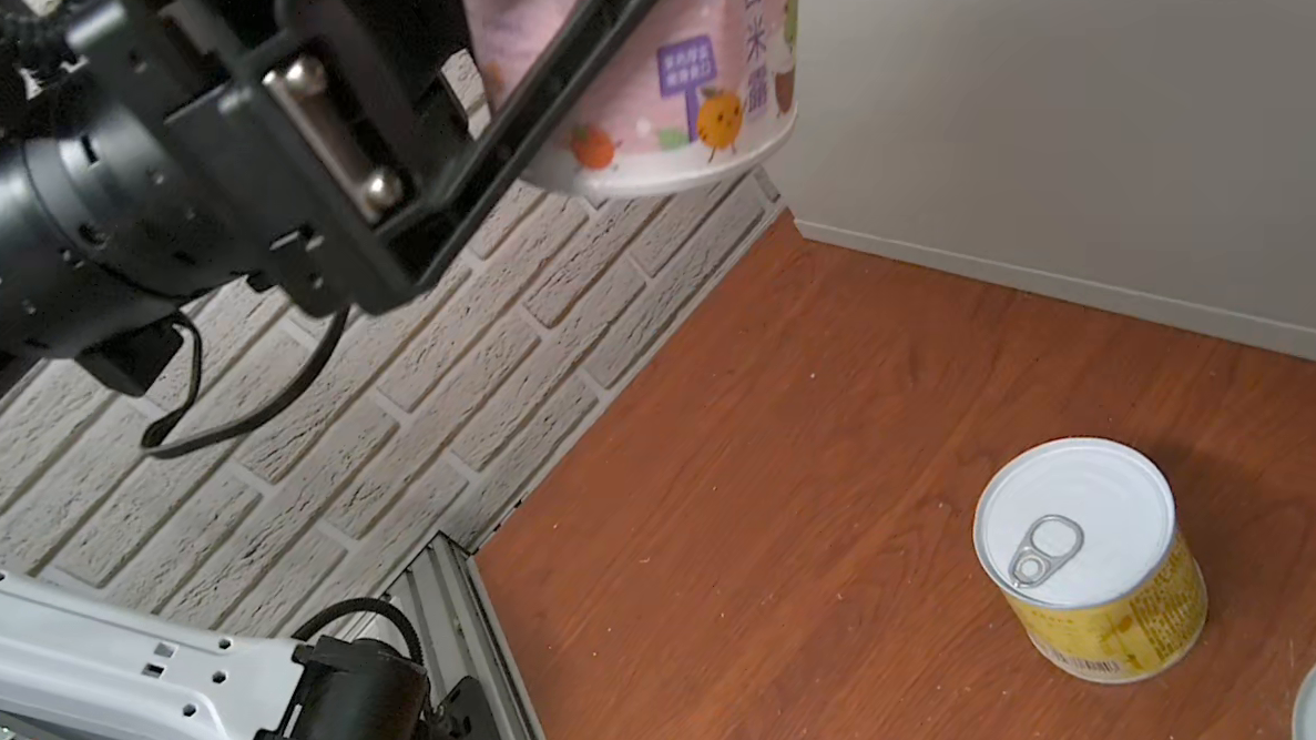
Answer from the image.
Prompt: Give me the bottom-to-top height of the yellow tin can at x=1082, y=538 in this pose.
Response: I'd say 6.3 centimetres.

